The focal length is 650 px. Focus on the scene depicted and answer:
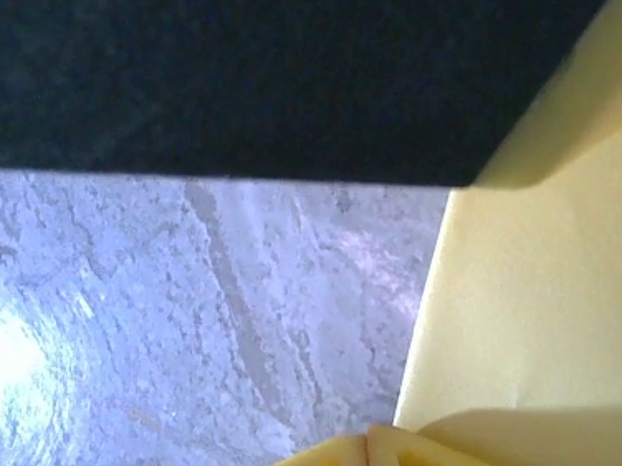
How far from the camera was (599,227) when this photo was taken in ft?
0.245

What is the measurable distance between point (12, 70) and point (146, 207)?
0.092 m

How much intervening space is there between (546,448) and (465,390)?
0.041 feet

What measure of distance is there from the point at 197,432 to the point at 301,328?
0.033 meters

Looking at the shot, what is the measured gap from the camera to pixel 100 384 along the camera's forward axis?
136 mm

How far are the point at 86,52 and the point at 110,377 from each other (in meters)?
0.111

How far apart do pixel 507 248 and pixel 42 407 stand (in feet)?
0.379

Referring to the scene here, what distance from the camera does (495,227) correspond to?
0.082 meters

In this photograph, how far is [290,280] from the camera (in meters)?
0.104

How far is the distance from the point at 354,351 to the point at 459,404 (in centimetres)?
1.8

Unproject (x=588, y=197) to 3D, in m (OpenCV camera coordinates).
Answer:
(0.033, -0.004, 0.075)

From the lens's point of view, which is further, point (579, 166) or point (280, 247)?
point (280, 247)

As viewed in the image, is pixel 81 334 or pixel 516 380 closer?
pixel 516 380

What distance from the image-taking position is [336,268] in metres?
0.099

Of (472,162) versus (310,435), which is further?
(310,435)

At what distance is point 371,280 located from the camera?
0.312 ft

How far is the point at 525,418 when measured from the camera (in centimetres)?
8.1

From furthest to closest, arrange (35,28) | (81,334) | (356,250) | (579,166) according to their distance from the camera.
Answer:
(81,334)
(356,250)
(579,166)
(35,28)

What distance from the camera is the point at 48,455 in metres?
0.150

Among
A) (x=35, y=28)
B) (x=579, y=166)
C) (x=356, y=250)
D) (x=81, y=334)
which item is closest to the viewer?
(x=35, y=28)

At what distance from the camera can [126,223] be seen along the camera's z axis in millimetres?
128

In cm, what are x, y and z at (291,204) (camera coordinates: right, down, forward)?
(-0.3, -0.5, 10.3)

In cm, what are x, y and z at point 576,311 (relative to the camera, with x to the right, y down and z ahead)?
(3.2, 1.0, 7.6)
